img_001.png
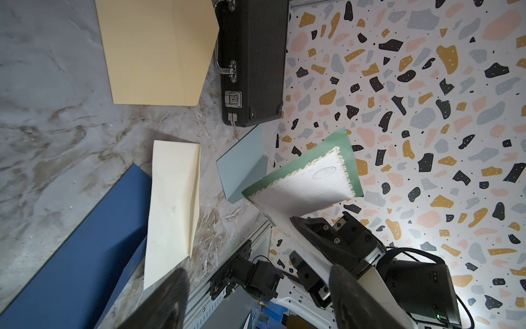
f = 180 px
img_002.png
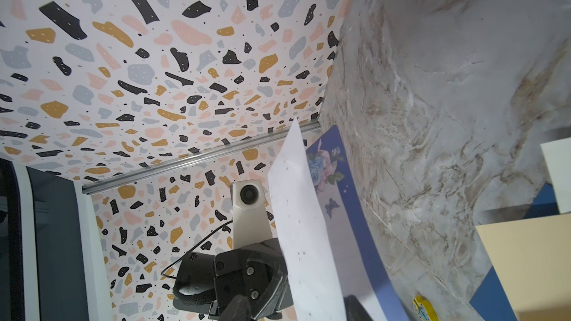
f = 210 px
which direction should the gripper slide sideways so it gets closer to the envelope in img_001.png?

left

